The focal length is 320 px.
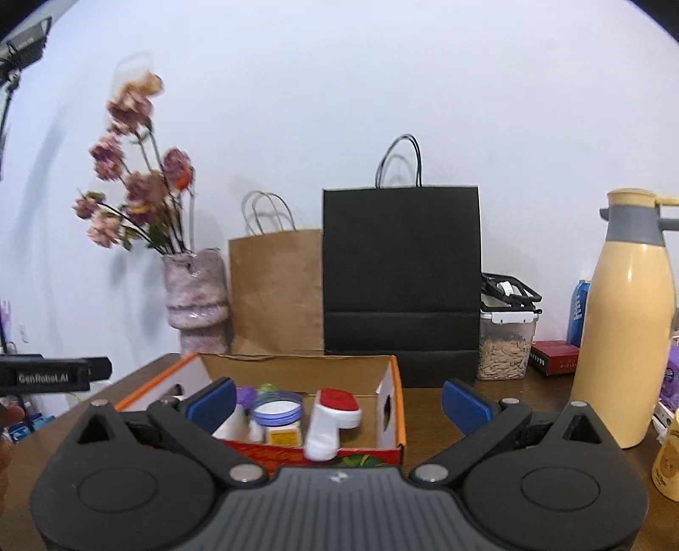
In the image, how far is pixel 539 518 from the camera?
3.7 centimetres

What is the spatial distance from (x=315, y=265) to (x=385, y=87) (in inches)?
15.23

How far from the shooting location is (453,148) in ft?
1.70

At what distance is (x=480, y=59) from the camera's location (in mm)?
456

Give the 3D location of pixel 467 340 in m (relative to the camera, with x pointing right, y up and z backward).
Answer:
(0.201, -0.054, -0.472)

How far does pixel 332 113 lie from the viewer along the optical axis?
21.30 inches

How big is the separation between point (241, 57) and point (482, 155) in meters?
0.58

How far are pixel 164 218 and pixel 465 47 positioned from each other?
69.8 cm

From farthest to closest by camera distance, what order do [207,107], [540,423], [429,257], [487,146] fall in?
[207,107], [487,146], [429,257], [540,423]

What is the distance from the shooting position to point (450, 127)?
509 mm

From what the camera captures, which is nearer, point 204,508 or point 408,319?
point 204,508

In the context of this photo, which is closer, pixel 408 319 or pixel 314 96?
pixel 408 319

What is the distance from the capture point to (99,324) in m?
0.77

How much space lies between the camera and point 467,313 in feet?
1.52

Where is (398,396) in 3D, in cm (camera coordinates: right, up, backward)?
(6.2, -9.9, -33.0)

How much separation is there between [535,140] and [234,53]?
697mm

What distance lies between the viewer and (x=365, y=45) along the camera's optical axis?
1.616 feet

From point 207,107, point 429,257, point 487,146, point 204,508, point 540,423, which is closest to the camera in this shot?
point 204,508

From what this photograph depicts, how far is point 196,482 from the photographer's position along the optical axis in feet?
0.16

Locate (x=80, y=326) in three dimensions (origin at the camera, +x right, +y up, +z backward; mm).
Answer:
(-887, -72, -800)

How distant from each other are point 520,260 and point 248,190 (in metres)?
0.56

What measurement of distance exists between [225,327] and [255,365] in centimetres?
18.7

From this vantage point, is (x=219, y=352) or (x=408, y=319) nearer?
(x=408, y=319)
